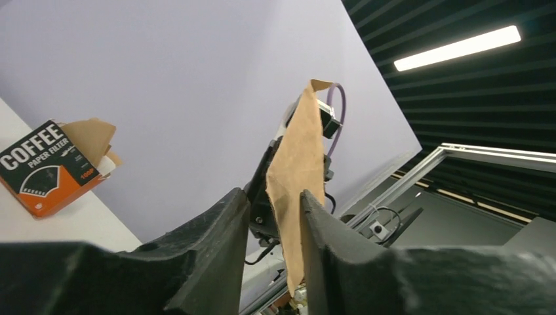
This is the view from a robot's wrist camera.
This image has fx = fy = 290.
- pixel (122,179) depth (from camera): 2.6ft
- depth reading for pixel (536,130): 7.0ft
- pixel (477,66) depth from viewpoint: 7.1ft
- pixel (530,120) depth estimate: 6.9ft
